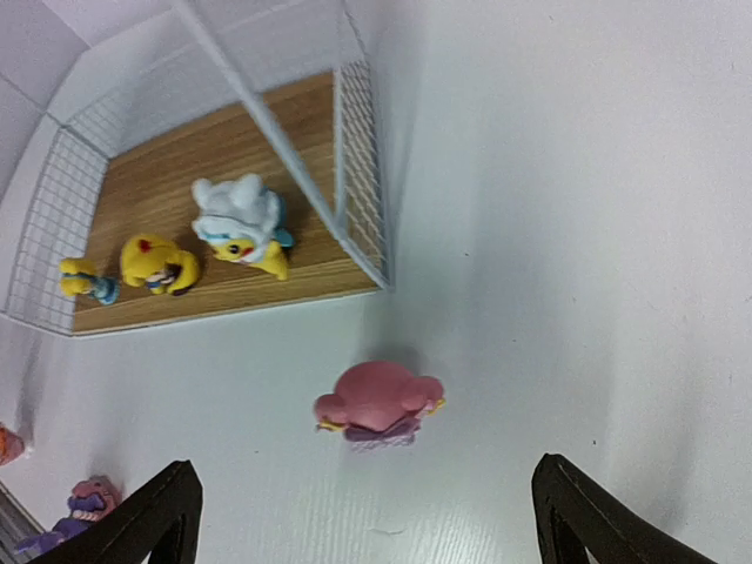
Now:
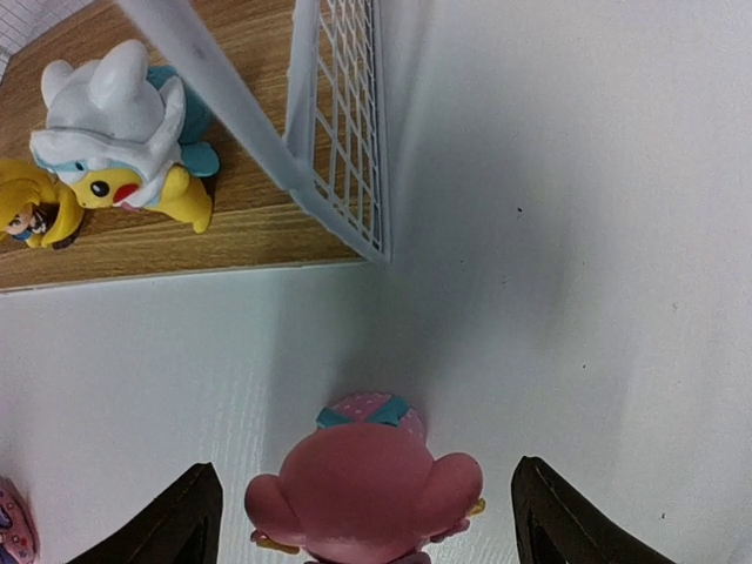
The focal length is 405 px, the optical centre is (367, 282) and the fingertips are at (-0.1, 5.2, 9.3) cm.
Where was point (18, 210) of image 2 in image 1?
[161, 265]
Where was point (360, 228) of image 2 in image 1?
[376, 270]
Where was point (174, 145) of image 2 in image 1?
[273, 228]
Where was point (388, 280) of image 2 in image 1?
[393, 300]
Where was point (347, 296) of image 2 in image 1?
[370, 312]
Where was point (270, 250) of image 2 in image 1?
[325, 287]
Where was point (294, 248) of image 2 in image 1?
[338, 285]
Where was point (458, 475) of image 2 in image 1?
[429, 380]
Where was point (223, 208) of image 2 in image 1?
[295, 266]
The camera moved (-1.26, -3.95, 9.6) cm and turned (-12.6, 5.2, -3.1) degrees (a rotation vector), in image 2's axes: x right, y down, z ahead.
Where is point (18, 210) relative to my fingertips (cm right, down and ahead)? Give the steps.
In image 1: (161, 265)
Lens distortion: too large to triangulate
Depth by eye ≈ 11.3 cm
Right of the camera ≈ -13.4 cm
Down from the camera ≈ -2.8 cm
From the fingertips = (right, down, depth) − fingertips = (-13.4, -2.8, 11.3) − (-0.1, 5.2, 9.3) = (-13.3, -8.0, 2.0) cm
Between the fingers? no
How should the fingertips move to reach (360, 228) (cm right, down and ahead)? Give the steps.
In image 1: (376, 270)
Lens distortion: small
With the camera's turn undone = (376, 270) rotated by (12.6, -5.2, 3.1) degrees = (342, 178)
Shift in y = 178 − 228 = -50 px
Pixels from centre = 178 − 282 = -104 px
Depth = (focal length × move down − pixels from centre × move ahead) / shift = (405 × (-3.95) − (-104) × 9.6) / (-50) = (-1599.75 − (-998.4)) / (-50) = -601.35 / (-50) = 12.0 cm
Right of the camera = (x − centre x) × depth / focal length = (360 − 367) × 12.0 / 405 = -0.2 cm
Down from the camera = (y − centre y) × depth / focal length = (228 − 282) × 12.0 / 405 = -1.6 cm
From the fingertips = (right, down, depth) − fingertips = (-0.2, -1.6, 12.0) − (-0.1, 5.2, 9.3) = (-0.1, -6.8, 2.7) cm
Between the fingers? no
